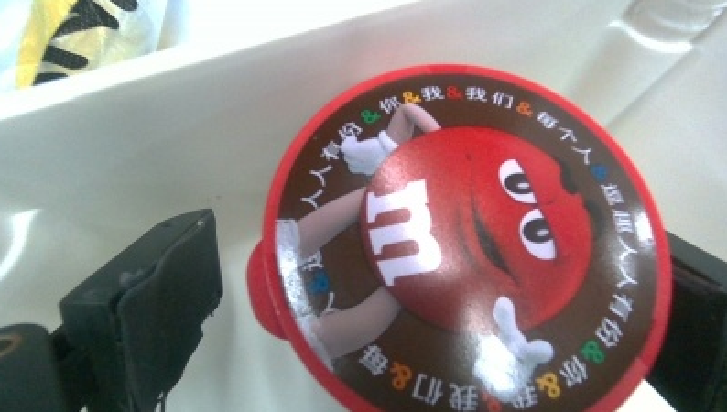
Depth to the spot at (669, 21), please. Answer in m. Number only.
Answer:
0.098
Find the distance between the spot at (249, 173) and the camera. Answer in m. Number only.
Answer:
0.100
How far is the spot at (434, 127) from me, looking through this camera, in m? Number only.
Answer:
0.068
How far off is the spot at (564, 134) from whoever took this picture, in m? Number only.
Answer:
0.069
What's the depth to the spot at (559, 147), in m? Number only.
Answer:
0.067
